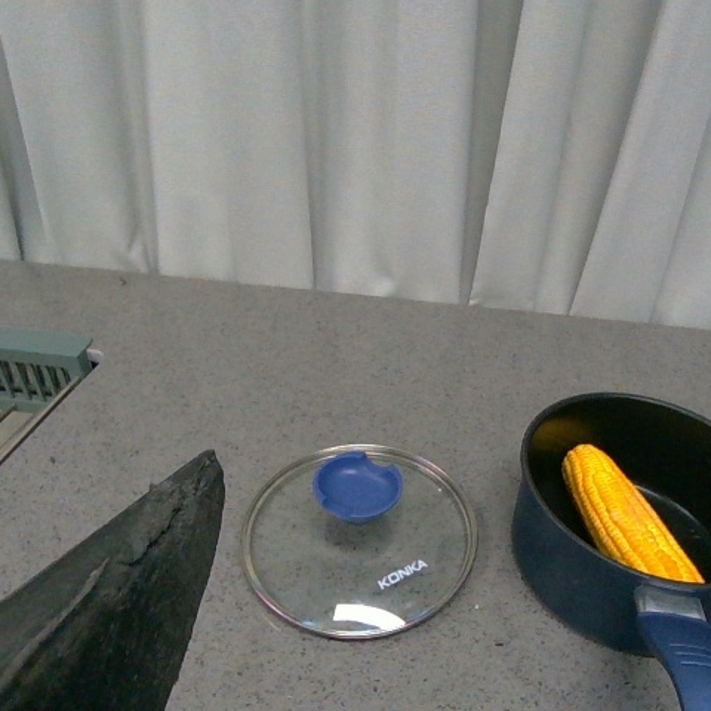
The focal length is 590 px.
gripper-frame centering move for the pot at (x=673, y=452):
right by 0.192 m and down by 0.219 m
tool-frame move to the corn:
right by 0.129 m, down by 0.215 m and forward by 0.196 m
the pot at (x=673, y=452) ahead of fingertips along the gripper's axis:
0.280 m
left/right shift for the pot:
right by 0.192 m
